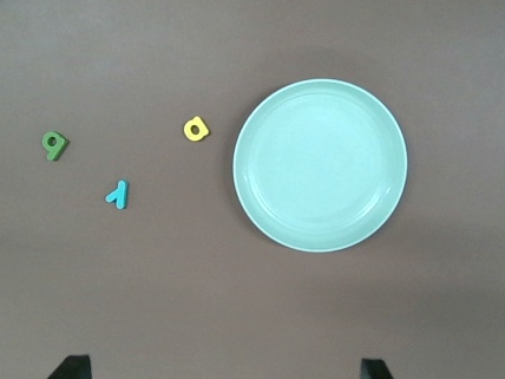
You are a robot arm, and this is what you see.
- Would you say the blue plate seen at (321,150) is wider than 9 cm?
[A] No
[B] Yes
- [B]
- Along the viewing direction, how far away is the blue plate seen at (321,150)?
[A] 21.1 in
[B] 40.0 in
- [A]
